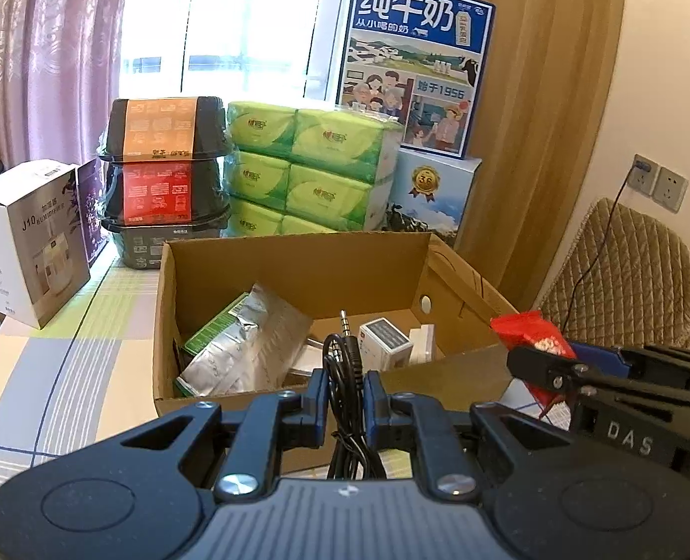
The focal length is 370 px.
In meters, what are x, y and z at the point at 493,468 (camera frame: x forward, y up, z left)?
(0.071, -0.042, -0.033)

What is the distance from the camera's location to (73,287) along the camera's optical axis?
424 millimetres

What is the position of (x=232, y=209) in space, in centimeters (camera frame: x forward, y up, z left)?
(58.9, 11.8, 18.7)

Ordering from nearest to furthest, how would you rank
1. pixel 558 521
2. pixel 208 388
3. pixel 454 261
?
pixel 558 521 < pixel 208 388 < pixel 454 261

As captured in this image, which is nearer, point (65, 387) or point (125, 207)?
point (65, 387)

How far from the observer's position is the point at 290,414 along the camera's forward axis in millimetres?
97

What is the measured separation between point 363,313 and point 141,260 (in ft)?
1.14

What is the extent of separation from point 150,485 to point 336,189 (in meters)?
0.48

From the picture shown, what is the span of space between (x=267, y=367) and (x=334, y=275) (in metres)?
0.17

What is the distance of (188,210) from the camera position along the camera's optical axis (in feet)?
1.60

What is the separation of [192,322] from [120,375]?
109mm

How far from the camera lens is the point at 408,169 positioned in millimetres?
571

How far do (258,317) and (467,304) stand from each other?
240 mm

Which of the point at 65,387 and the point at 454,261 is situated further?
the point at 454,261

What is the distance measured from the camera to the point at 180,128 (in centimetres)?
43.8

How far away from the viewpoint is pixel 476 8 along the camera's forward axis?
488 millimetres

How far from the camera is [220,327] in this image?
0.35 metres

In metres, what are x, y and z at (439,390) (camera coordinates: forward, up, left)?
(0.294, -0.092, -0.079)

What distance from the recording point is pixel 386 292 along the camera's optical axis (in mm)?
500

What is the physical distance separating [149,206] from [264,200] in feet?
0.59

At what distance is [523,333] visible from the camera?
0.513 feet

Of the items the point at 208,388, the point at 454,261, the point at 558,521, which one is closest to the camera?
the point at 558,521

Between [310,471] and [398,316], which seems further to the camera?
[398,316]
